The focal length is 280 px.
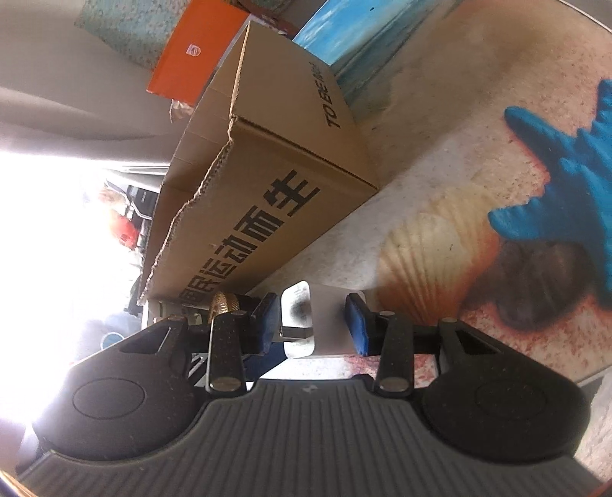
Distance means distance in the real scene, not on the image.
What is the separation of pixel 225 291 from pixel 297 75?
230 millimetres

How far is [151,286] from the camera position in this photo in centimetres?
27.2

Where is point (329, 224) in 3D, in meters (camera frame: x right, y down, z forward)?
(0.015, -0.007, 0.222)

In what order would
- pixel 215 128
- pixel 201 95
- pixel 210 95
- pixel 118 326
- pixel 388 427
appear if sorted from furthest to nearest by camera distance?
pixel 118 326 > pixel 201 95 > pixel 215 128 > pixel 210 95 > pixel 388 427

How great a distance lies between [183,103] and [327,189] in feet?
3.48

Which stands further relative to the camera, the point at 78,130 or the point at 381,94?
the point at 78,130

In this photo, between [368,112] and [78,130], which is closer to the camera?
[368,112]

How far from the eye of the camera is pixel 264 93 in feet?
0.54

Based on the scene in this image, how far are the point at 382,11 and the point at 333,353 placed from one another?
13.66 inches

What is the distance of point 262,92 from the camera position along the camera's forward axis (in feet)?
0.53

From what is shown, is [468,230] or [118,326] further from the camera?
[118,326]

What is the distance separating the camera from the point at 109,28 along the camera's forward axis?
103.7cm

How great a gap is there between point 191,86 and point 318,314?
108.4 centimetres

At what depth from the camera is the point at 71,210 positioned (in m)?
1.75

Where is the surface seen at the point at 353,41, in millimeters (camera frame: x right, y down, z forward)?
(52, -228, 281)

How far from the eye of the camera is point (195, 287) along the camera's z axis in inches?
11.17

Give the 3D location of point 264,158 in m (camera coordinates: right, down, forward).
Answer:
(-0.025, -0.041, 0.151)

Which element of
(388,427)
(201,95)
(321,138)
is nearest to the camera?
(388,427)

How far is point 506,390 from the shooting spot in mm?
47

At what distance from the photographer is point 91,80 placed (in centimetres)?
103.8

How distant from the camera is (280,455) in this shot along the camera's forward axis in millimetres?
39

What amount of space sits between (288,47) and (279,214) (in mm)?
189

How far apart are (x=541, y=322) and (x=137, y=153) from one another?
1477mm
